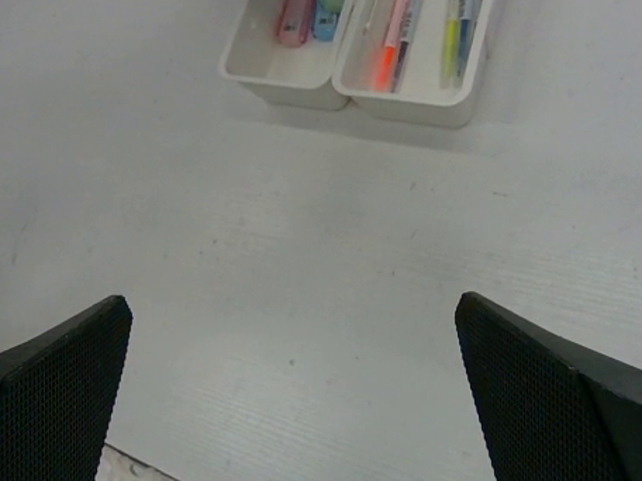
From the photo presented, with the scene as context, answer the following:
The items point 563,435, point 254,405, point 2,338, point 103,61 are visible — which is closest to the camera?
point 563,435

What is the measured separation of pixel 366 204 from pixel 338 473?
0.640 ft

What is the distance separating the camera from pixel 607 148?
0.380m

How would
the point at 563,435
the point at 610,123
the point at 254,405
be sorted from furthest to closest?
the point at 254,405 > the point at 610,123 > the point at 563,435

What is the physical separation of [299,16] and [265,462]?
36.1 centimetres

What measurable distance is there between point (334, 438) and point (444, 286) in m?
0.132

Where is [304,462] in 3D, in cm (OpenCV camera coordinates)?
(-1.2, 15.8, 39.7)

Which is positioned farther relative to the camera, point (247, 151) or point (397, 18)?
point (247, 151)

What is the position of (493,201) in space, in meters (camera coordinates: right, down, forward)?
(0.122, -0.028, 0.397)

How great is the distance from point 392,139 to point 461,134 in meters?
0.052

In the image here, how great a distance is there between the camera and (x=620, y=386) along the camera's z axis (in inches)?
3.54

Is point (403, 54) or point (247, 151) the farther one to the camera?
point (247, 151)

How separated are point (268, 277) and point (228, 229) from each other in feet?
0.187

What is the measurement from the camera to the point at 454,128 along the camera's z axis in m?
0.419

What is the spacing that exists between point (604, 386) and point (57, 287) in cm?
51.6

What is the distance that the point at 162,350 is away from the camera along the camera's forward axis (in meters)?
0.458

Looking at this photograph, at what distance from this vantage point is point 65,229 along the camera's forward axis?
20.72 inches

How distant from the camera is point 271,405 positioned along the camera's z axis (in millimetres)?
415

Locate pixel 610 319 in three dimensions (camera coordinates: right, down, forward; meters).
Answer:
(0.182, 0.050, 0.356)

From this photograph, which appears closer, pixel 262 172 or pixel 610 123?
pixel 610 123

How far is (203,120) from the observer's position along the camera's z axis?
0.500m

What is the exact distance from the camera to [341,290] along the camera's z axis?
419 mm

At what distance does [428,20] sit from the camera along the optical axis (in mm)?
442
